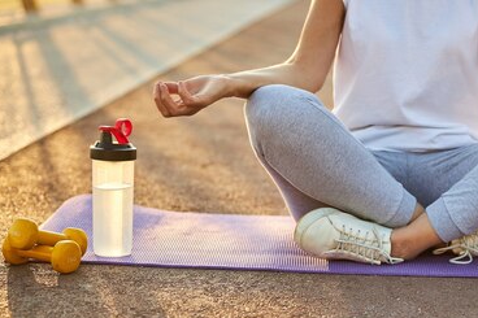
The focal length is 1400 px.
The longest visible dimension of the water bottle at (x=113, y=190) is 25.3 cm.
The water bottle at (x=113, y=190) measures 7.5 cm across.
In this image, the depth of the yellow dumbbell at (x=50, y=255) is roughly 253.6 cm.
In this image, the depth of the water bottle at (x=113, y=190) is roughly 259.1 cm.
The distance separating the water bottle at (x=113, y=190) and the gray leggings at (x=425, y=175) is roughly 60.5 cm.
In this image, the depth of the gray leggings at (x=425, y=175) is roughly 275.1 cm.
